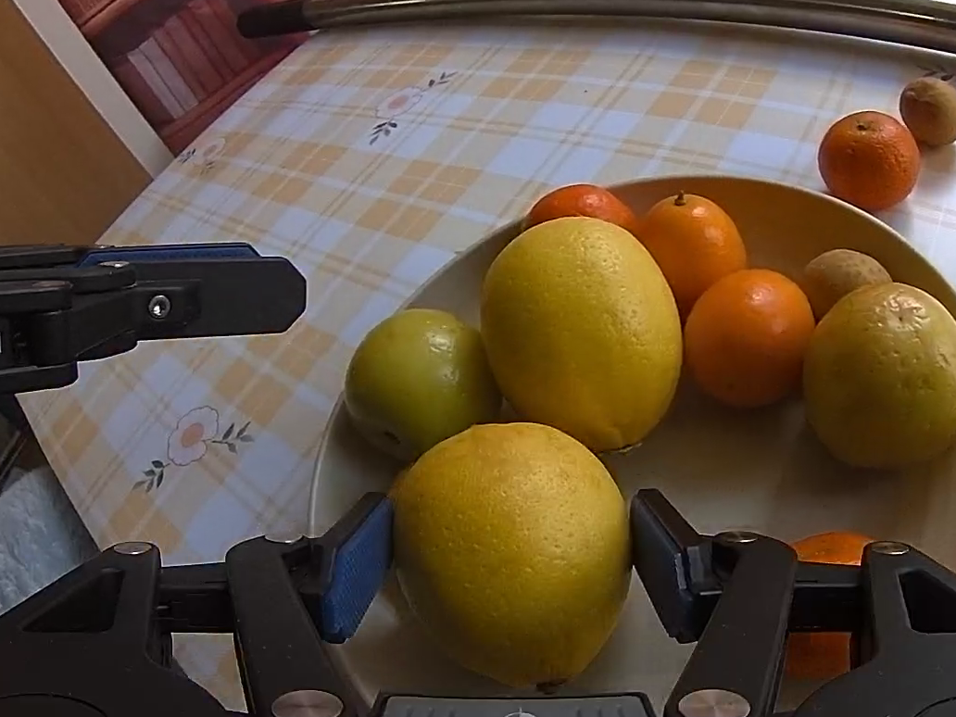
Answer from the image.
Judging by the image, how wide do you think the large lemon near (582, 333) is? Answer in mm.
Around 51 mm, I'd say.
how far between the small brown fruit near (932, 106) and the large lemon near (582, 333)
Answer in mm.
Straight line: 173 mm.
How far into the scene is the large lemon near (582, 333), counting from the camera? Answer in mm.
The large lemon near (582, 333) sits about 169 mm away.
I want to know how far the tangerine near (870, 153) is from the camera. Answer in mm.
That's 207 mm.
